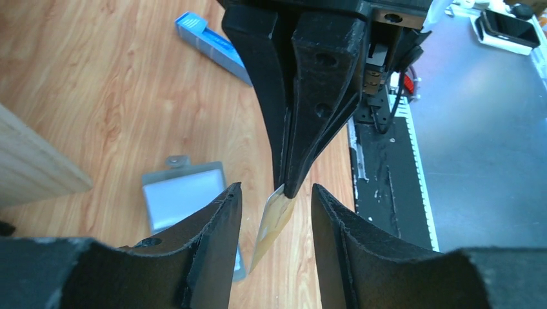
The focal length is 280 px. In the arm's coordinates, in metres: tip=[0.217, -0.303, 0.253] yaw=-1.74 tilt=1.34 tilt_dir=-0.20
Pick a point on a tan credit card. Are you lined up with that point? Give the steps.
Tan credit card: at (276, 215)
Spot straight below the gripper: (246, 248)
Offset right in the image ≈ 0.007 m
Offset up in the image ≈ -0.006 m (measured parallel to the ground, though from here the point appears above the landing spot)
Image right, in the arm's axes = (cos(yaw), sin(yaw)) = (cos(-1.74), sin(-1.74)) = (-0.168, -0.986)
Image up, in the arm's axes = (-sin(yaw), cos(yaw)) = (0.986, -0.168)
Move = offset right * image right + offset up * image up = 0.007 * (-0.168, -0.986) + (-0.006) * (0.986, -0.168) = (-0.007, -0.006) m
New position = tip + move = (0.217, -0.303) + (-0.007, -0.006) = (0.210, -0.309) m
Distance to move = sqrt((-0.007)^2 + (-0.006)^2) = 0.009 m
Lined up (within 0.02 m)? 0.009 < 0.02, so yes
